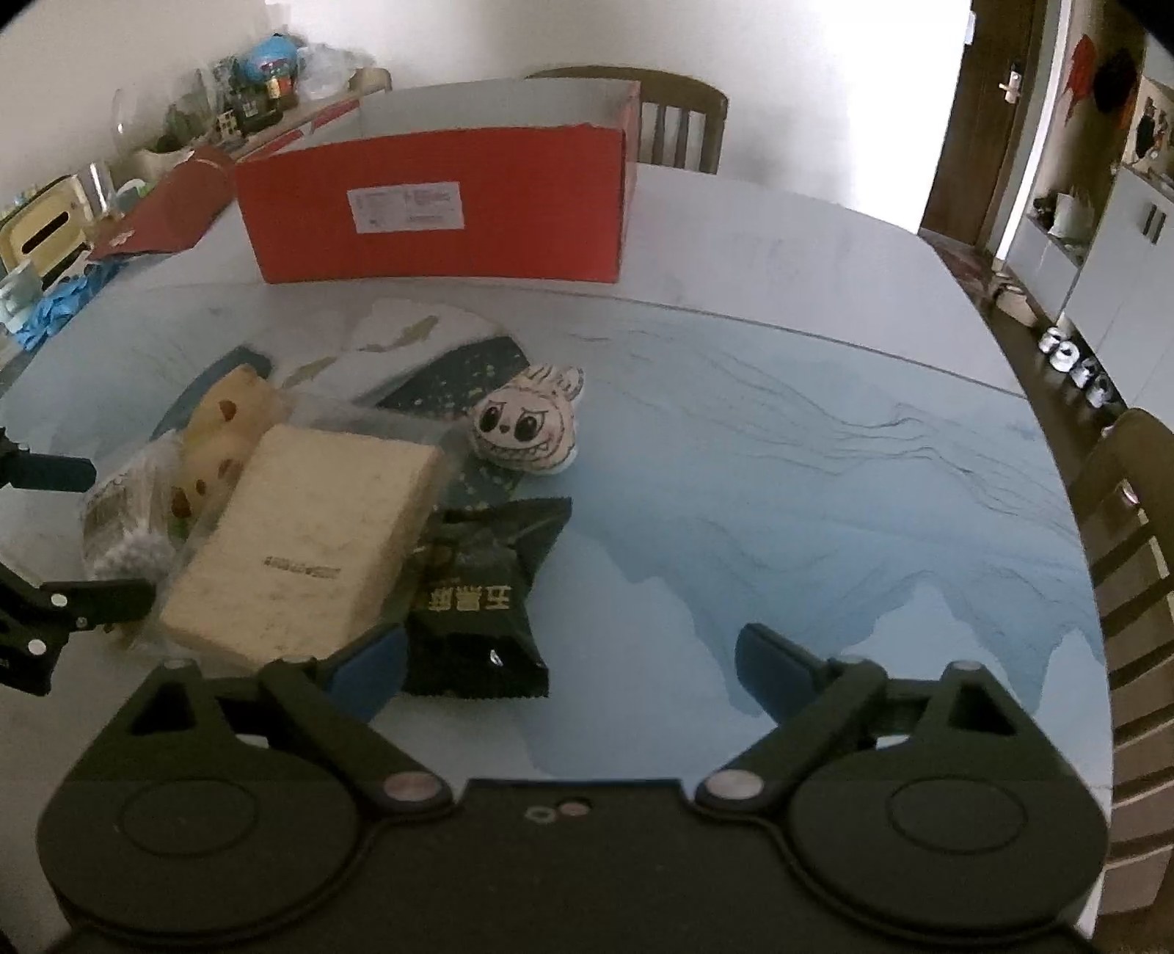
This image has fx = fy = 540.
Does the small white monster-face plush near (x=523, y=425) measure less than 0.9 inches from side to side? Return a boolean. False
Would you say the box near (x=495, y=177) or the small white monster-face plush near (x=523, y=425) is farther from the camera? box
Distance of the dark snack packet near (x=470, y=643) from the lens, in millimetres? 136
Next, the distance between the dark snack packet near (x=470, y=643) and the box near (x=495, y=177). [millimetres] 262
